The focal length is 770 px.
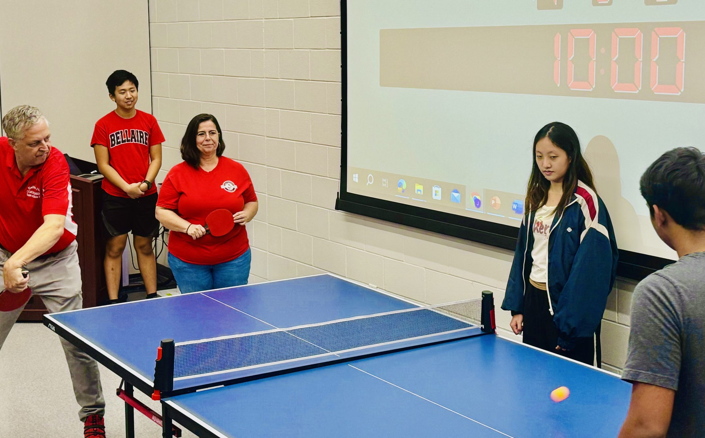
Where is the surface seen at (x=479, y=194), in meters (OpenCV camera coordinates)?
(0.63, -0.12, 3.86)

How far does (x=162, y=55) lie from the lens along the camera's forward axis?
6.55 metres

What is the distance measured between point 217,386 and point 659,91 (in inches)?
79.2

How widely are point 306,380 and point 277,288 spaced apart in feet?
4.22

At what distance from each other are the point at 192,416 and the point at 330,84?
294 cm

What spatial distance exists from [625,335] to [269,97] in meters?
3.05

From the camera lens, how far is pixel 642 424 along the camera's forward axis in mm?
1538

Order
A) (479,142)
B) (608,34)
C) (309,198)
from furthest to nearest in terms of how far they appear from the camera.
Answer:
1. (309,198)
2. (479,142)
3. (608,34)

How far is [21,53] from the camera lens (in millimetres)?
6195

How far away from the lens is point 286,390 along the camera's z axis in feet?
8.14

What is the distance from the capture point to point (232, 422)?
2.24 metres

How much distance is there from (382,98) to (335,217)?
90 centimetres

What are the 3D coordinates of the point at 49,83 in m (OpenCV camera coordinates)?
(-2.48, -1.11, 6.33)

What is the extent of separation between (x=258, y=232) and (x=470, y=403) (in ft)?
11.7

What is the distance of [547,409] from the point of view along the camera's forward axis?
7.51 feet

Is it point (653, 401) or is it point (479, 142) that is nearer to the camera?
point (653, 401)

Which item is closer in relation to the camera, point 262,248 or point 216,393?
point 216,393

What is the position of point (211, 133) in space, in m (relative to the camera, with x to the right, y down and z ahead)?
(-0.78, -0.47, 4.26)

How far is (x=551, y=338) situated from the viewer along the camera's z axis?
10.4ft

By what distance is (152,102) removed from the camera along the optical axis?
6.73 m

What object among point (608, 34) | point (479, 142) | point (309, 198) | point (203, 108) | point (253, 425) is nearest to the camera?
point (253, 425)

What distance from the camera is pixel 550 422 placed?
2199 millimetres
